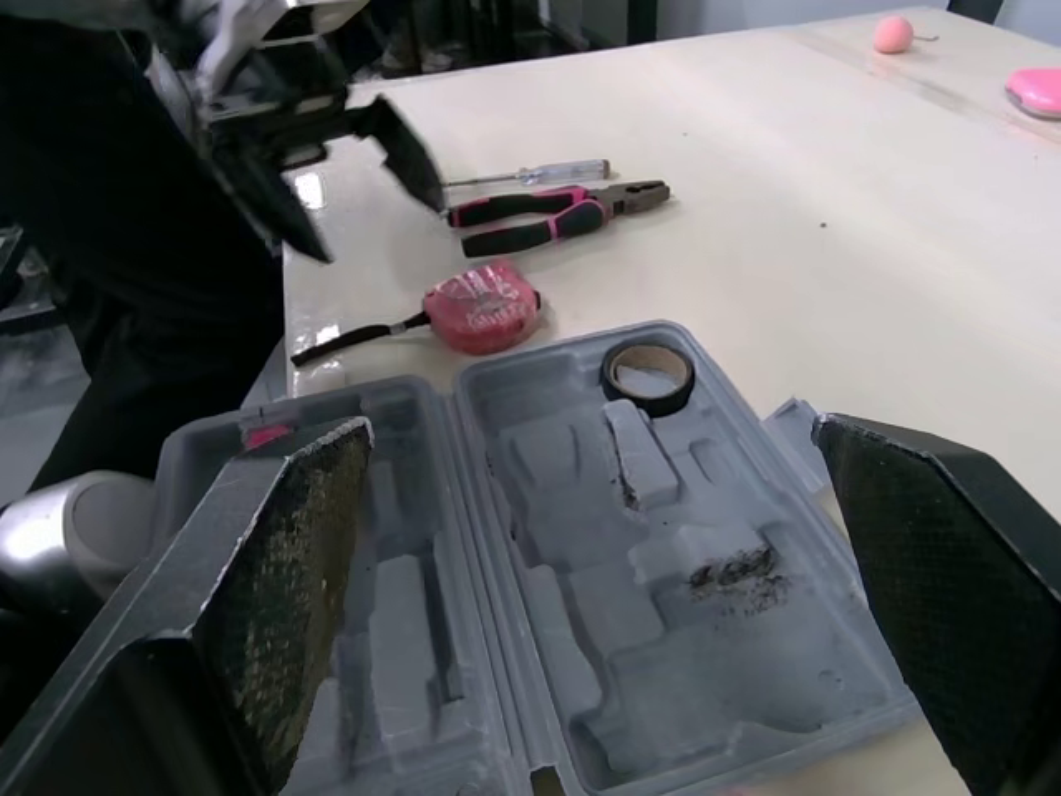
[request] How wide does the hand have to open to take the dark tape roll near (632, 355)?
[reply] approx. 1.6 inches
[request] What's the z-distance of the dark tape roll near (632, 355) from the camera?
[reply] approx. 12.5 inches
